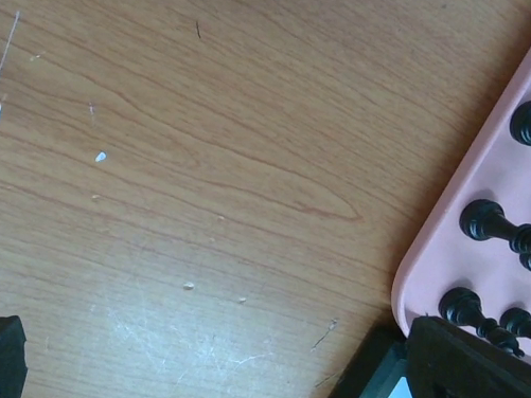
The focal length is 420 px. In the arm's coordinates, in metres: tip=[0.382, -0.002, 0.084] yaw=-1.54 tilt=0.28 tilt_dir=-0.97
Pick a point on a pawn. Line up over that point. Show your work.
Pawn: pixel (461, 303)
Spot straight below the gripper: (174, 234)
Gap right in the picture ≈ 0.129 m
Gap up in the picture ≈ -0.041 m
Picture right, in the arm's axes = (cos(yaw), sin(yaw)) = (cos(-1.54), sin(-1.54)) = (0.031, -1.000)
Picture up, in the arm's axes = (-sin(yaw), cos(yaw)) = (1.000, 0.031)
Move = gap right * picture right + gap up * picture up = 0.129 * (0.031, -1.000) + (-0.041) * (1.000, 0.031) = (-0.037, -0.130) m
New position = tip + move = (0.382, -0.002) + (-0.037, -0.130) = (0.345, -0.132) m
Length of the move = sqrt((-0.037)^2 + (-0.130)^2) = 0.135 m
Lined up to begin with (within 0.02 m)? 0.135 >= 0.02, so no
